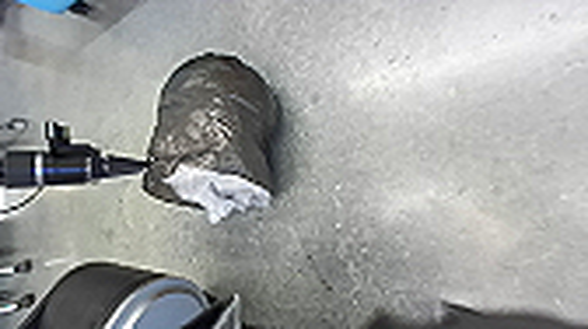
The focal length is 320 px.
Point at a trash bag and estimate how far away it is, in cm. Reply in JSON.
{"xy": [211, 113], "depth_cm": 57.4}
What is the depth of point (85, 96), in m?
1.35
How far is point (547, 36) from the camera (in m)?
0.47
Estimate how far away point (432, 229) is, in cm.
53.8
